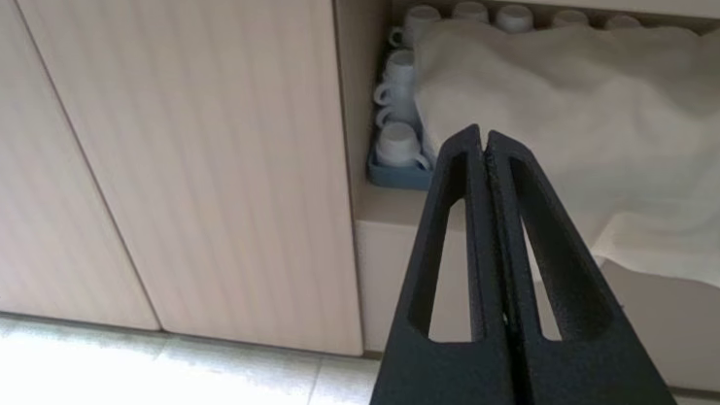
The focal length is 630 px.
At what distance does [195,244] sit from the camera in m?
1.10

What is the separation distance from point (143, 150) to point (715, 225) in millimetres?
848

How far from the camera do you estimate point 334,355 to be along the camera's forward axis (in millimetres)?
1276

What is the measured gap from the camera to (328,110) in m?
0.84

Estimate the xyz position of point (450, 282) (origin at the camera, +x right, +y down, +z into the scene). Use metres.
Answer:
(0.149, 0.128, 1.029)

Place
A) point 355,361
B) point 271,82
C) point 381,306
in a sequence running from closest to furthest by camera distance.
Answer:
point 271,82 → point 381,306 → point 355,361

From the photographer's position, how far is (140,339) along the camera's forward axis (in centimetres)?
133.6

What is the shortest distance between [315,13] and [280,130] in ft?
0.63

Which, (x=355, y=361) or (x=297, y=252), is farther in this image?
(x=355, y=361)

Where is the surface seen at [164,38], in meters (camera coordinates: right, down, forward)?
(-0.242, -0.207, 0.821)

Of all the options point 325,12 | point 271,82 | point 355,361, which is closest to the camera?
point 325,12

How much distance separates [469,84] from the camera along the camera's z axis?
0.94 meters

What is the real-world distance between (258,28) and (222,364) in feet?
2.42

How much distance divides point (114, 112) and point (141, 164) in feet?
0.32

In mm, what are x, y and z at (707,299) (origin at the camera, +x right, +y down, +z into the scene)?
(551, 154, 958)

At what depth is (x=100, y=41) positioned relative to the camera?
846mm

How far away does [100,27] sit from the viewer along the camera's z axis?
831 mm

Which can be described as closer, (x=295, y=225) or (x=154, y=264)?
(x=295, y=225)

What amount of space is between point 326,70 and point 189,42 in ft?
0.57

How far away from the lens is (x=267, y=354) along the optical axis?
4.214 ft

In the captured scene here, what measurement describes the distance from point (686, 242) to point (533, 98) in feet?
1.03

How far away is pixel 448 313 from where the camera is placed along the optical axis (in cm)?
106.8

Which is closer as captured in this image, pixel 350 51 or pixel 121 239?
pixel 350 51
